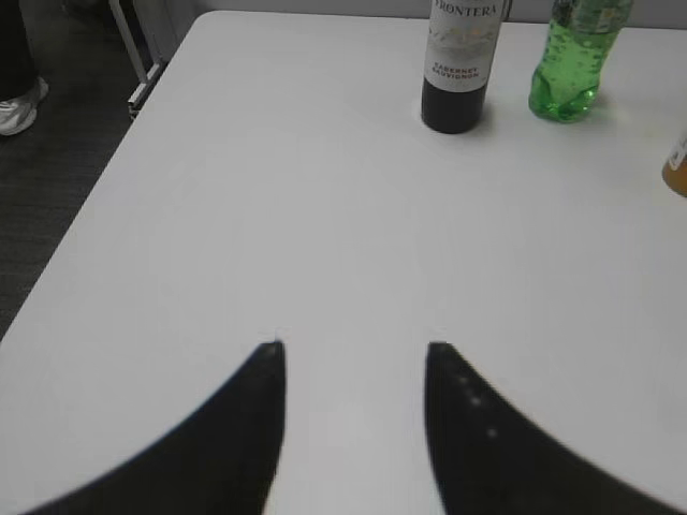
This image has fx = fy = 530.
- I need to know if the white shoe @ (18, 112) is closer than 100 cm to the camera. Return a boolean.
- false
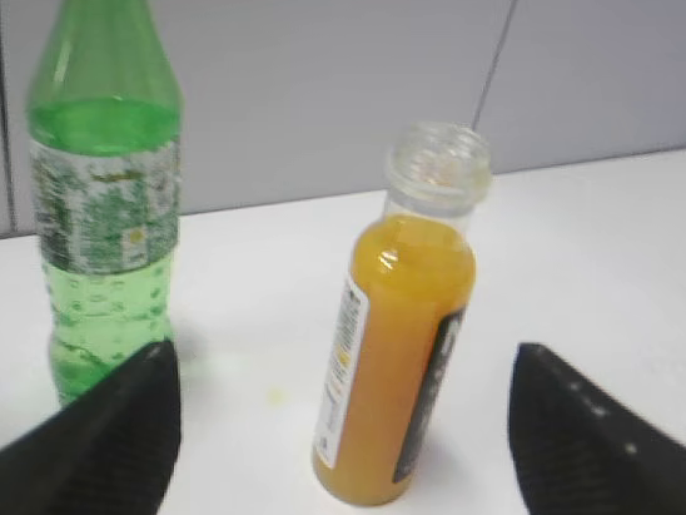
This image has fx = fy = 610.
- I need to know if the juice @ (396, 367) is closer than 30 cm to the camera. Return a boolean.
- true
